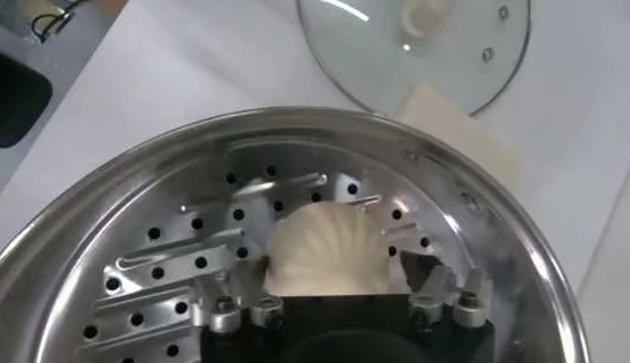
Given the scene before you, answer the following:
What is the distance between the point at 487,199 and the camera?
198mm

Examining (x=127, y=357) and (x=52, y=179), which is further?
(x=52, y=179)

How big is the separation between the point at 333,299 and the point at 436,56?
1.154 feet

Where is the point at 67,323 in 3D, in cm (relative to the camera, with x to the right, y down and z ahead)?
(-13.6, 7.8, 20.9)

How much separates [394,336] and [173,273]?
14.5cm

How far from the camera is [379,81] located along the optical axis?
1.332ft

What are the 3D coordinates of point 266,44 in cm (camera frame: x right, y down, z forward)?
(-4.9, -13.9, 38.4)

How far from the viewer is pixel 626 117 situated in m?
0.471

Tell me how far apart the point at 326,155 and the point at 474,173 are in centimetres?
9.2

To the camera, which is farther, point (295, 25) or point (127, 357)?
point (295, 25)

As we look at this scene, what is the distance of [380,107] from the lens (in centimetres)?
40.5

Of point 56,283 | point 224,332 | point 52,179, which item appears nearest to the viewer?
point 224,332

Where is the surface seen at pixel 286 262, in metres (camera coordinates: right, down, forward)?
(-0.017, 0.048, 0.224)

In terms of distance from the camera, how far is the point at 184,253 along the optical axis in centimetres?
22.7

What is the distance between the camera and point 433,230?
0.833 ft

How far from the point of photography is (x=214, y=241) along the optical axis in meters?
0.230

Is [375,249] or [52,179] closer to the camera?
[375,249]

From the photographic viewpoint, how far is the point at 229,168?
233 mm

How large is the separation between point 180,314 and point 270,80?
0.244m

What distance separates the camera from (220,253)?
0.756 feet

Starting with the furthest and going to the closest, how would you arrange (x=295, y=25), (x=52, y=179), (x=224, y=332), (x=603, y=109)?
(x=603, y=109)
(x=295, y=25)
(x=52, y=179)
(x=224, y=332)

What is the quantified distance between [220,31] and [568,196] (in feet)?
1.464

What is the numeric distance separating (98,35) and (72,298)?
83.8 cm
